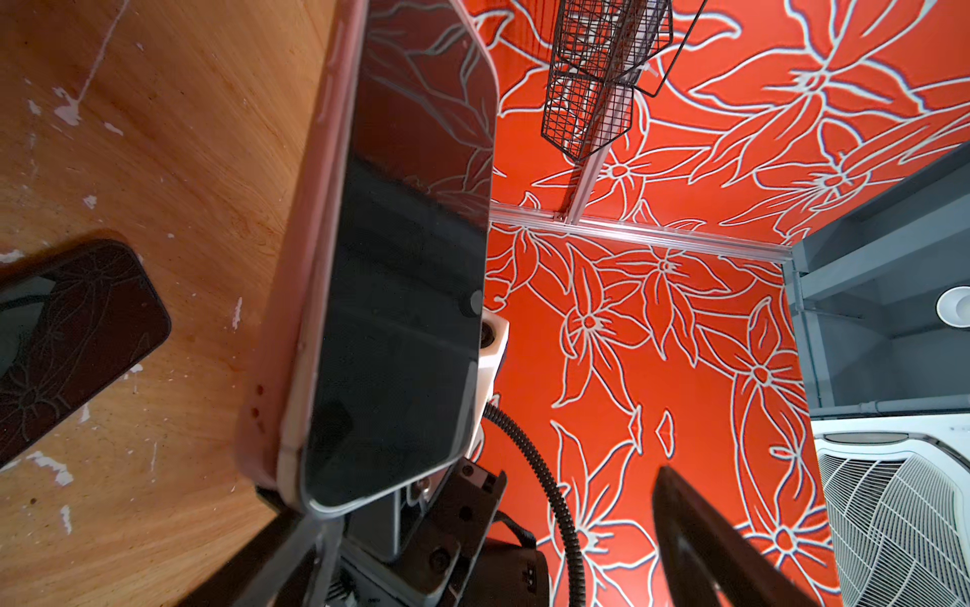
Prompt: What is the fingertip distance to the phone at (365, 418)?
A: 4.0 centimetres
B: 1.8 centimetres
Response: A

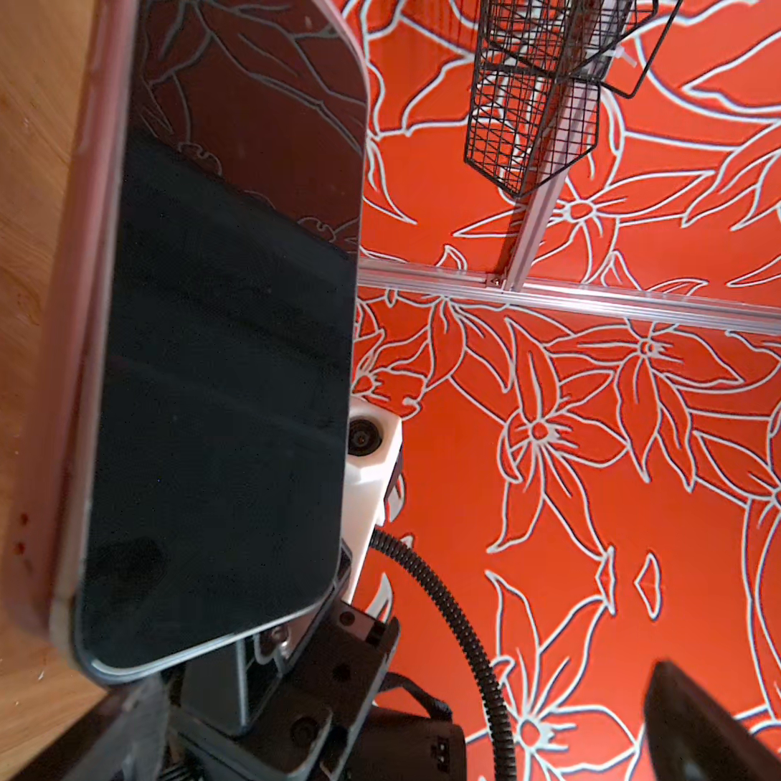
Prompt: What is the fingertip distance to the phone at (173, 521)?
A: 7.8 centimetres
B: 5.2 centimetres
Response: B

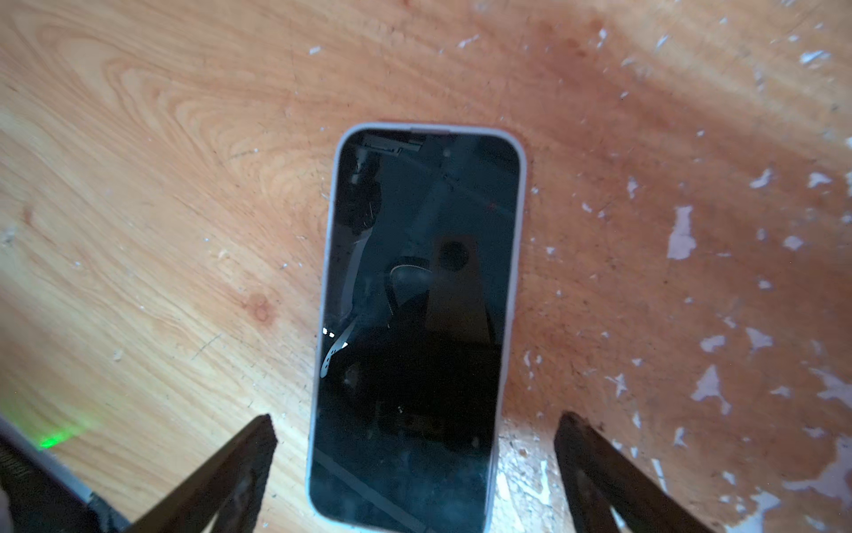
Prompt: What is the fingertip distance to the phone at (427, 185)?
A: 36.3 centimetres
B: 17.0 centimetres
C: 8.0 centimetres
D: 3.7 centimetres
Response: C

